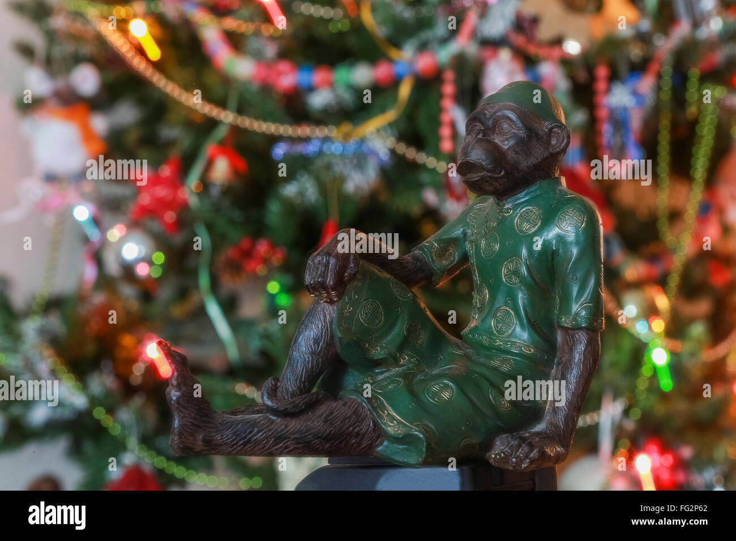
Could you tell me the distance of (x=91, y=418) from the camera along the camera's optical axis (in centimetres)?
235

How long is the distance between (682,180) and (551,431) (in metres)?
1.80

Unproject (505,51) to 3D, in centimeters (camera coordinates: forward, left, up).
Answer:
(219, -36, 57)

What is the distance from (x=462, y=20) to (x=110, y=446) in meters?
1.51

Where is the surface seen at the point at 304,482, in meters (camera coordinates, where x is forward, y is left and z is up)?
(1.13, 0.09, -0.29)

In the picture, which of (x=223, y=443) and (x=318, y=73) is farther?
(x=318, y=73)

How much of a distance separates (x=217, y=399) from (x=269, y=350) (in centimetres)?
18

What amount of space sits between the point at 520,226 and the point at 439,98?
114cm

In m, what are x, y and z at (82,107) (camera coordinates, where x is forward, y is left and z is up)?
(2.43, 0.83, 0.47)

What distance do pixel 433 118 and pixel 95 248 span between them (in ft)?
3.39

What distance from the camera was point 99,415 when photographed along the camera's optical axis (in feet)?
7.59

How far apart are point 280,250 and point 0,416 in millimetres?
905

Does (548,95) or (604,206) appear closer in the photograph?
(548,95)

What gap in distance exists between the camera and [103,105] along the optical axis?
2475 mm

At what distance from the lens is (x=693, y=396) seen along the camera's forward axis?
229 cm

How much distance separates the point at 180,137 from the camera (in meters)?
2.37

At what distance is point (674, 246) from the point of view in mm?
2445

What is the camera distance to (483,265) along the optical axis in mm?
1203

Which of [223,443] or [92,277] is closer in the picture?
[223,443]

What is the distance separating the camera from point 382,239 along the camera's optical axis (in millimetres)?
1912

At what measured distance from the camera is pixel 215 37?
223 cm
